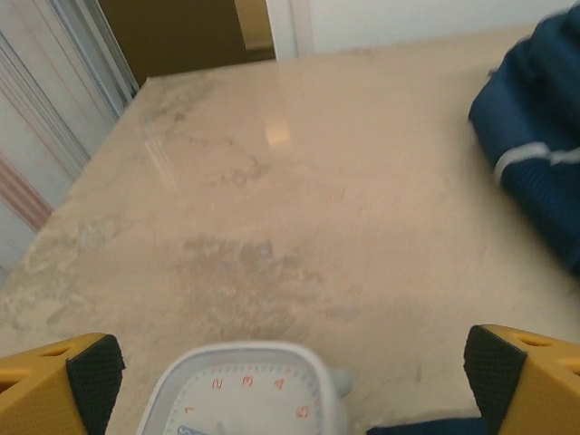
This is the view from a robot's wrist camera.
Operator: Does the navy fabric at (528, 103) lie left or right of the jaws?
Robot: To bring the tool in line with the navy fabric at (528, 103), nudge it right.
Operator: How far ahead of the fingertips is the navy fabric at (528, 103), measured along the gripper's pointing direction?
Robot: The along-axis distance from the fingertips to the navy fabric at (528, 103) works out to 20.1 cm.
Operator: Vertical offset of the navy fabric at (528, 103) w.r.t. gripper axis, end-effector frame.
Robot: The gripper's vertical error to the navy fabric at (528, 103), expressed in its own frame, is 3.3 cm up.
